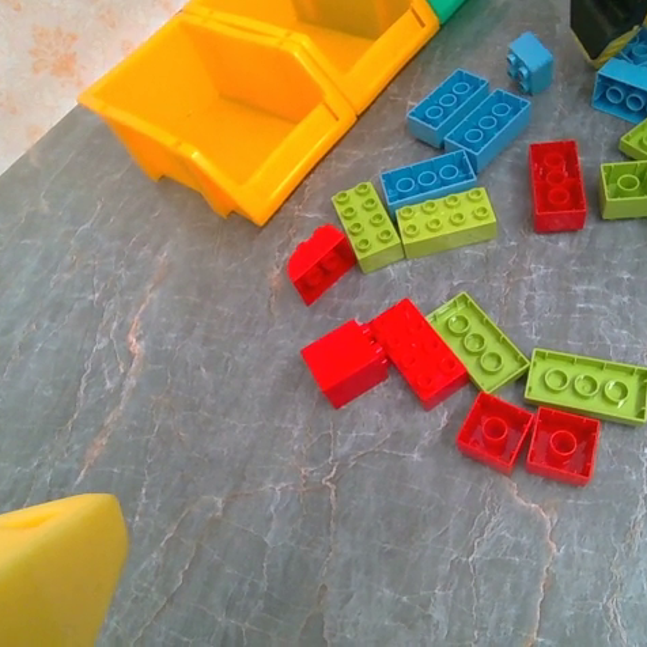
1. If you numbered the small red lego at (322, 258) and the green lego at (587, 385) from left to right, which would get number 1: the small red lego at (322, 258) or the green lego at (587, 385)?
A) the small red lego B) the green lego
A) the small red lego
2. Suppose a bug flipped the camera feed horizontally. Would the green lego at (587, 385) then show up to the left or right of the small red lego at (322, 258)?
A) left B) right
A) left
